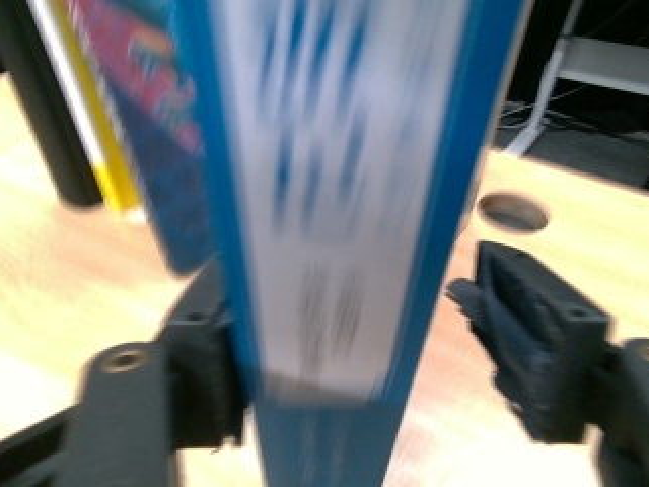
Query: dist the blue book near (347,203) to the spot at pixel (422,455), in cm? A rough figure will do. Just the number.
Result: 16
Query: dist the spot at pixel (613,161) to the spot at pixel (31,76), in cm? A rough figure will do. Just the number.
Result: 193
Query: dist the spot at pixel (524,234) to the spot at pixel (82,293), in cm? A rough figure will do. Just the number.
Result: 28
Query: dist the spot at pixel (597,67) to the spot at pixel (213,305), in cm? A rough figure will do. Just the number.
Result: 195
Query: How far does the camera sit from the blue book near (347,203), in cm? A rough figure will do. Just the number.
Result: 6
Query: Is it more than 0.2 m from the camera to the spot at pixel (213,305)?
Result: no
